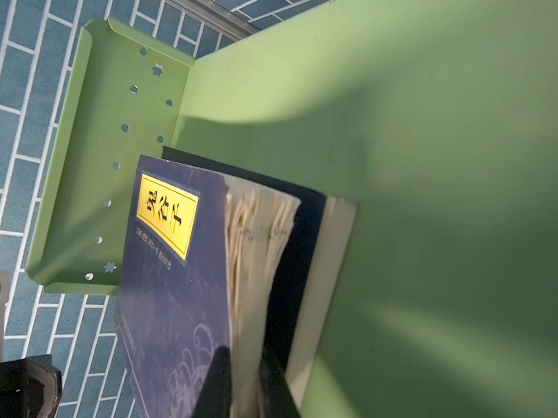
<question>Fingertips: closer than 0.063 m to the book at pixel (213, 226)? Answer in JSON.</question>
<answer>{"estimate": true}</answer>
